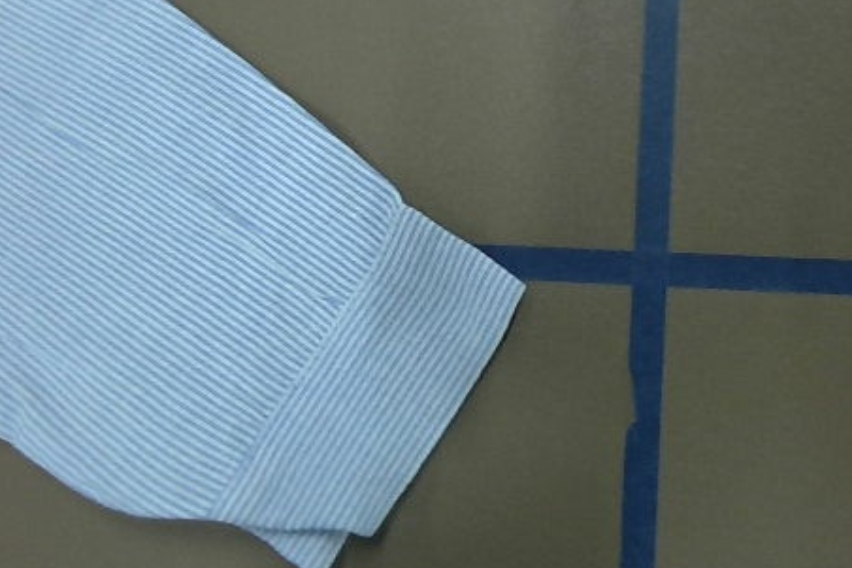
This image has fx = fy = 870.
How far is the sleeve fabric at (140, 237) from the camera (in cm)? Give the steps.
Physical size ≈ 13.6 cm
Edge pixels: (17, 448), (244, 61)
Apparent size = sqrt((244 - 17)^2 + (448 - 61)^2) = 449 px
Depth = focal length * physical size / apparent size = 870 * 13.6 / 449 = 26.4 cm
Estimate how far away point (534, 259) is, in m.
0.254
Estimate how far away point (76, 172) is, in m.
0.270
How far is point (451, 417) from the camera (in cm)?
25.3
